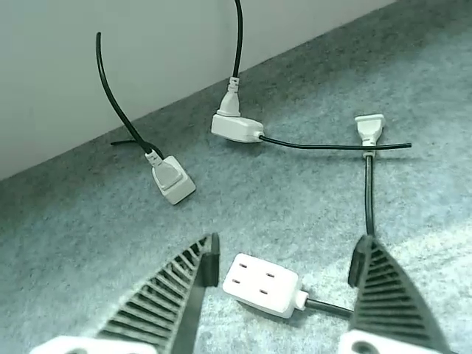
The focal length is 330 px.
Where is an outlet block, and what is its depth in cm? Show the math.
Pixel: (262, 284)
Opposite edges: (228, 271), (297, 299)
Size in pixels = sqrt((297 - 228)**2 + (299 - 271)**2) = 74 px
Real size ~ 5.0 cm
Distance = focal length * real size / size in pixels = 330 * 5.0 / 74 = 22.3 cm
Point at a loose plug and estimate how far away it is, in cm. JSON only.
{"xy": [369, 127], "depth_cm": 27.5}
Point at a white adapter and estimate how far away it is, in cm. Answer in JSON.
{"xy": [236, 127], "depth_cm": 31.6}
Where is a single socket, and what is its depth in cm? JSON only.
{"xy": [172, 179], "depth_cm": 31.2}
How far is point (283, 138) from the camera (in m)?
0.322
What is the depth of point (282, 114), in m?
0.343
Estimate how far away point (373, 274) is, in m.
0.098
